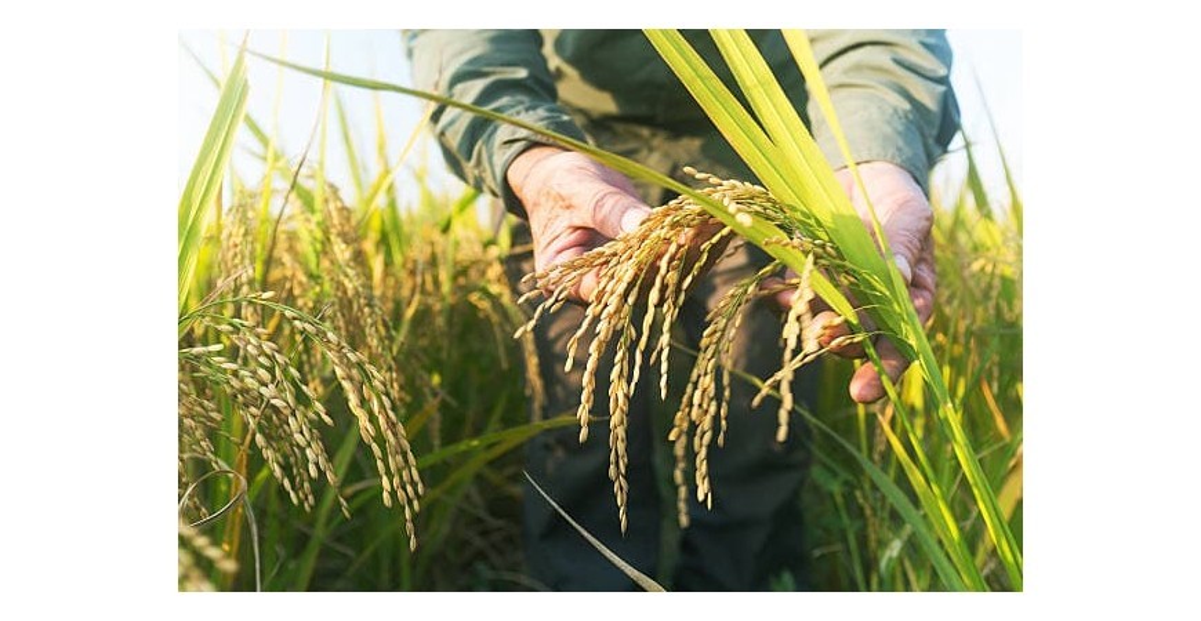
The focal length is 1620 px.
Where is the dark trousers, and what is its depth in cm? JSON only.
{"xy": [735, 467], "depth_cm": 188.5}
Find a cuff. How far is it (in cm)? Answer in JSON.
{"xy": [877, 140], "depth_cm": 148.2}
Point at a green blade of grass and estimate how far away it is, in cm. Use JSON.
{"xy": [612, 162], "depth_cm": 121.0}
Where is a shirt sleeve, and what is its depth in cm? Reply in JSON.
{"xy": [492, 89], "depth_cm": 158.3}
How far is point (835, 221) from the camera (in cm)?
124.2
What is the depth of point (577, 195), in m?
1.408
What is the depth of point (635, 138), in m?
1.790
